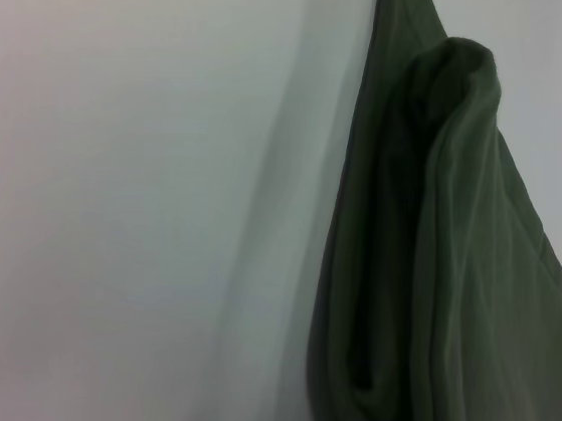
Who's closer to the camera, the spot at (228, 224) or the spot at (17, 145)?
The closer one is the spot at (17, 145).
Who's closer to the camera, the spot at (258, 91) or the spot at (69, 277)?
The closer one is the spot at (69, 277).
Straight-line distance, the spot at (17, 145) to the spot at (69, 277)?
Estimated: 27 millimeters.
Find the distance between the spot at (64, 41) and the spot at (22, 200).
That's roughly 33 millimeters.
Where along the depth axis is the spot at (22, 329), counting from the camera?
It's roughly 112 millimeters from the lens.
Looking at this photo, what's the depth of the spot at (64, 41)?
Close to 121 millimeters.
